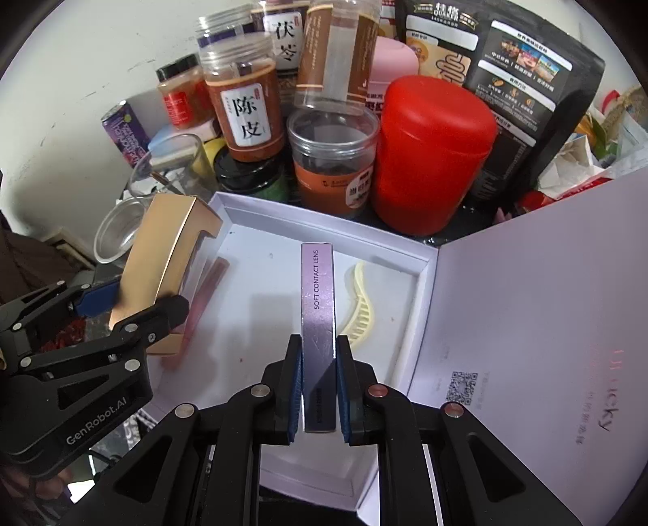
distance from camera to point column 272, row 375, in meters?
Roughly 0.088 meters.
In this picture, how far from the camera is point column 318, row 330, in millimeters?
That's 107 millimeters.
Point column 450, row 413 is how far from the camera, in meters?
0.062 meters, roughly.
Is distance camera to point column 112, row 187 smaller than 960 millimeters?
Yes
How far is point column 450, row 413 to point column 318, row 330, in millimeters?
Close to 64 millimeters.
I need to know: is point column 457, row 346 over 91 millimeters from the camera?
Yes
